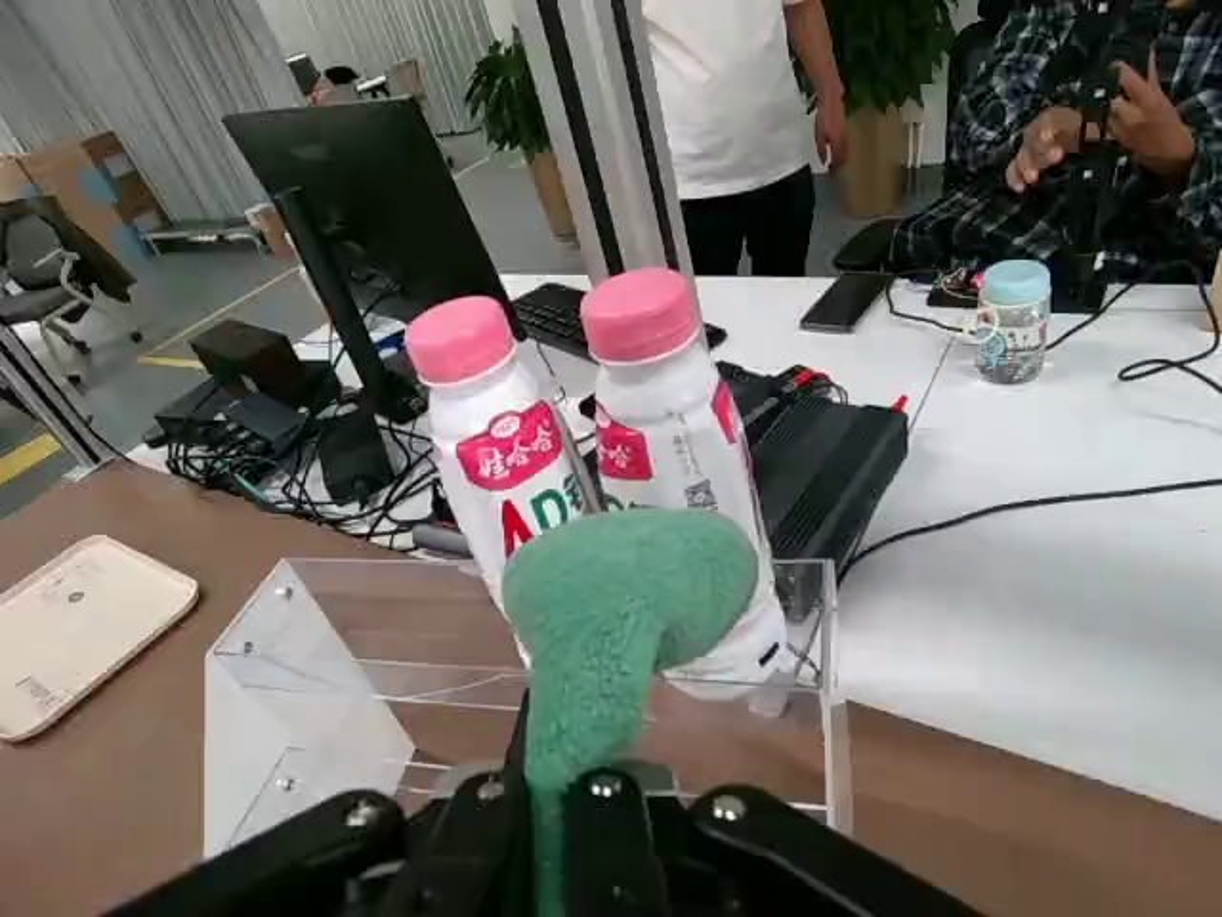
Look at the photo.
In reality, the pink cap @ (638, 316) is 3.8 centimetres wide.
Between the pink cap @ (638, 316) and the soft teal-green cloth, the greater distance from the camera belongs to the pink cap.
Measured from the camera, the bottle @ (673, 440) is 26.7 centimetres away.
